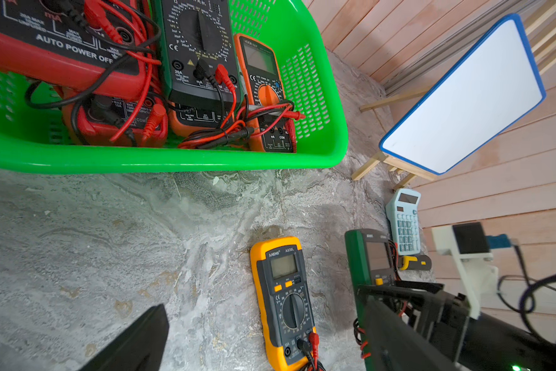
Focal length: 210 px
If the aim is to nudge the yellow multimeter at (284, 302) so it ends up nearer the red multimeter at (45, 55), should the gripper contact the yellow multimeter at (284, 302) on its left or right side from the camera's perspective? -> right
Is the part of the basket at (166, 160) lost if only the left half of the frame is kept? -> no
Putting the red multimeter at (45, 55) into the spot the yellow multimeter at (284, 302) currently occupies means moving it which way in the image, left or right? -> right
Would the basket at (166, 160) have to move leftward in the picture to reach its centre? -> no
